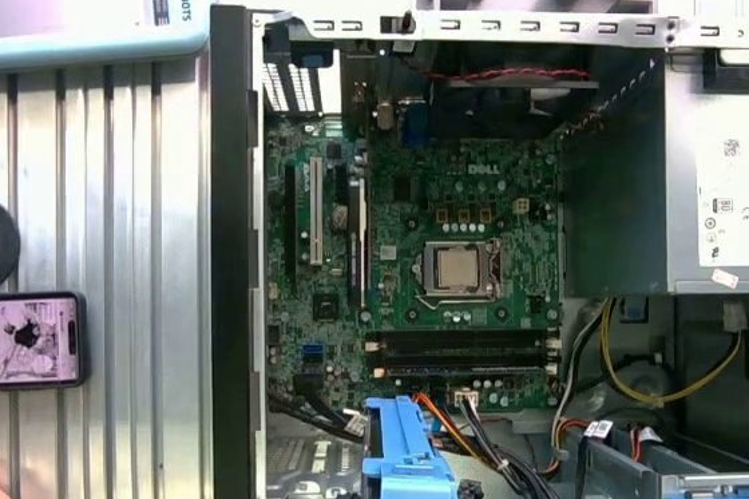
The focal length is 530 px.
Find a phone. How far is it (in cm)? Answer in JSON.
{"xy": [16, 341], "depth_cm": 42.7}
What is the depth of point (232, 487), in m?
0.276
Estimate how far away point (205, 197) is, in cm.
44.5
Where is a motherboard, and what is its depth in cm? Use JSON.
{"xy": [415, 252], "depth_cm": 43.8}
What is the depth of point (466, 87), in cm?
30.1
